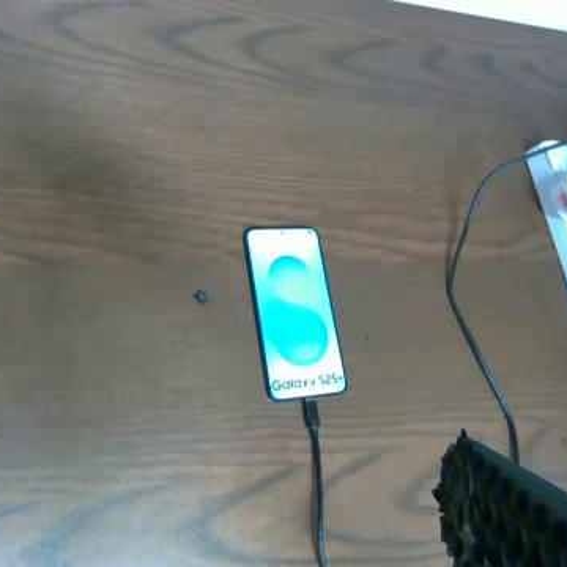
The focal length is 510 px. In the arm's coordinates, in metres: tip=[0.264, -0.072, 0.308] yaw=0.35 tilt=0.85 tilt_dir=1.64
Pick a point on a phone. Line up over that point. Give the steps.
Phone: at (290, 292)
Spot straight below the gripper: (79, 466)
Error right in the picture: about 0.174 m
Error up in the picture: about 0.153 m
Picture right, in the arm's axes = (cos(yaw), sin(yaw)) = (cos(0.35), sin(0.35)) = (0.939, 0.343)
Picture up, in the arm's axes = (-sin(yaw), cos(yaw)) = (-0.343, 0.939)
Move = error right * picture right + error up * picture up = 0.174 * (0.939, 0.343) + 0.153 * (-0.343, 0.939) = (0.111, 0.203) m
Target = tip + move = (0.264, -0.072) + (0.111, 0.203) = (0.375, 0.131) m
Distance to move = sqrt(0.111^2 + 0.203^2) = 0.231 m
Lined up before the move (within 0.02 m)? 0.231 >= 0.02, so no
